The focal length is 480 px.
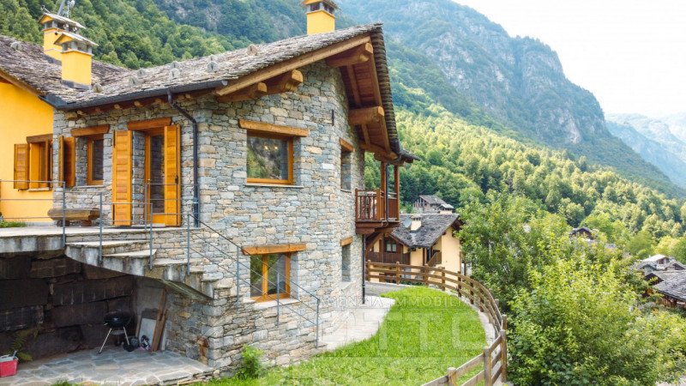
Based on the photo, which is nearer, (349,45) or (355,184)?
(349,45)

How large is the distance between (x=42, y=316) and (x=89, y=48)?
6.76 meters

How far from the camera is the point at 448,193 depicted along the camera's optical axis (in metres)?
77.4

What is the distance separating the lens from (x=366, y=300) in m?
16.3

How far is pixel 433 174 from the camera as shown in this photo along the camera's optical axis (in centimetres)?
7850

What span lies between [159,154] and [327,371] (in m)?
5.72

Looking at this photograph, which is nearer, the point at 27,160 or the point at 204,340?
the point at 204,340

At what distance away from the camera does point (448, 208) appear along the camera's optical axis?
5350 centimetres

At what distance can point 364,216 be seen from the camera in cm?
1491

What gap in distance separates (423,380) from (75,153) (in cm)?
902

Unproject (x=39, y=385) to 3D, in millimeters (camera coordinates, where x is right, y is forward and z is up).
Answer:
(-4941, 7797, -3129)

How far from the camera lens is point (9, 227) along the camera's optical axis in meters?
9.19

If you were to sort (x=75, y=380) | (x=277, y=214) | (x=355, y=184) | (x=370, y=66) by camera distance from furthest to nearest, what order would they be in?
(x=355, y=184)
(x=370, y=66)
(x=277, y=214)
(x=75, y=380)

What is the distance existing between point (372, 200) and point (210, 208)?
21.3 feet

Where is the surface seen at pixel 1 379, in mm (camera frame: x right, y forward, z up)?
(-5705, 8008, -3114)

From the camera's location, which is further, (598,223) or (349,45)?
(598,223)

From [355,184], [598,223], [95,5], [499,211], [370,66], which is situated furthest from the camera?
[598,223]

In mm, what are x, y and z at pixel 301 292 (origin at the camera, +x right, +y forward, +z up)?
(-946, 10914, -2253)

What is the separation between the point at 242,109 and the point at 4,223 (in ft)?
16.4

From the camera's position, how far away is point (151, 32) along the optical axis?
6588 centimetres

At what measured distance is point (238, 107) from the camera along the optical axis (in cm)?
975

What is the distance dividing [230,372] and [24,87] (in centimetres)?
817

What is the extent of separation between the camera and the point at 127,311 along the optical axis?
10.6 m
